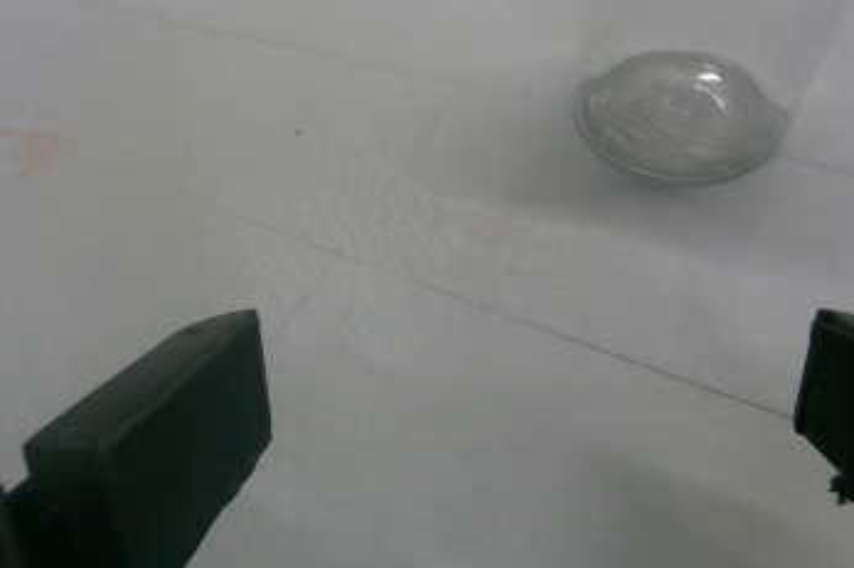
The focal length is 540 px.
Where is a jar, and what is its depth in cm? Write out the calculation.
Location: (680, 116)
Endpoints: (577, 92), (806, 92)
Apparent size = 806 - 577 = 229 px
Actual size ≈ 8.5 cm
Depth = focal length × actual size / apparent size = 540 × 8.5 / 229 = 20.0 cm
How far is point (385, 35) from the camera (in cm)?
24.5
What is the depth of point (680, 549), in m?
0.12
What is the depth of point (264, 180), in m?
0.20
